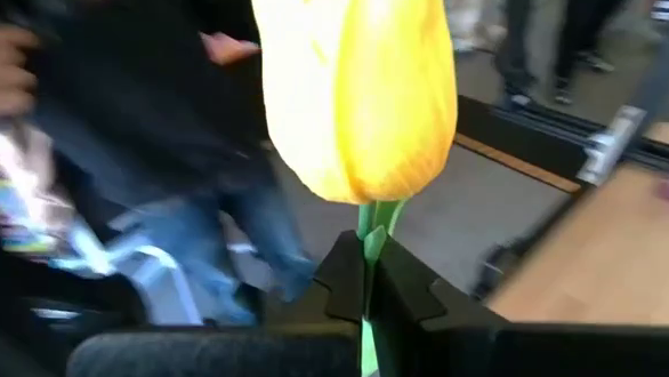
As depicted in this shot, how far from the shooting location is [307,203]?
2.092m

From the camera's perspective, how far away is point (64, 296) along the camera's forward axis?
0.368m

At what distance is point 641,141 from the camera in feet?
2.410

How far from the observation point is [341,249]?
0.092 m

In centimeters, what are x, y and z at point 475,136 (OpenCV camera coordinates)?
(88.7, -32.8, 237.5)

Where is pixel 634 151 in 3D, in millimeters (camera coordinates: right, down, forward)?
(589, -73, 748)

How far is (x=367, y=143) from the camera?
0.079 meters

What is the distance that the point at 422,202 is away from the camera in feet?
6.474

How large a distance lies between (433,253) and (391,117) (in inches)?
67.71

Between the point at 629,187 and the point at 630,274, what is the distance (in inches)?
8.50

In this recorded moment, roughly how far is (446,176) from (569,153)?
4.185 feet

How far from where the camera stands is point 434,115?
79 mm

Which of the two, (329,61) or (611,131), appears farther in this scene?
(611,131)

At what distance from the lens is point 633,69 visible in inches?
105.95

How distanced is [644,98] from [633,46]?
3.025m

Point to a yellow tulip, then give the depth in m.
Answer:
(356, 81), 0.075 m

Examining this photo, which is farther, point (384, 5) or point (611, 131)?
point (611, 131)

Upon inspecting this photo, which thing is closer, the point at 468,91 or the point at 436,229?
the point at 436,229
